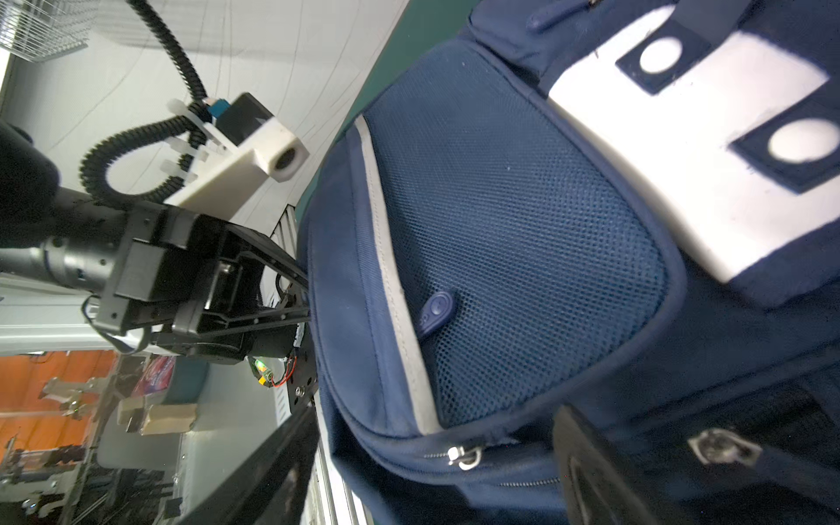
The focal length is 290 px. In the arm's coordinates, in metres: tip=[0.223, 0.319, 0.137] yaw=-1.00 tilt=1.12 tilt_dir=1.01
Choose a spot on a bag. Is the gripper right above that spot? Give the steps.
Bag: pixel (470, 204)
Spot straight below the gripper: (471, 421)
Offset right in the picture: about 0.008 m
Offset up in the picture: about 0.091 m
Picture right, in the arm's axes = (cos(yaw), sin(yaw)) = (cos(-1.00), sin(-1.00)) = (0.540, -0.841)
Picture up, in the arm's axes = (-sin(yaw), cos(yaw)) = (0.841, 0.540)
Move = offset right * picture right + offset up * picture up = 0.008 * (0.540, -0.841) + 0.091 * (0.841, 0.540) = (0.081, 0.042) m
New position = tip + move = (0.223, 0.319) + (0.081, 0.042) = (0.304, 0.361) m
Length of the move = sqrt(0.081^2 + 0.042^2) = 0.091 m
Lined up (within 0.02 m)? 0.091 >= 0.02, so no
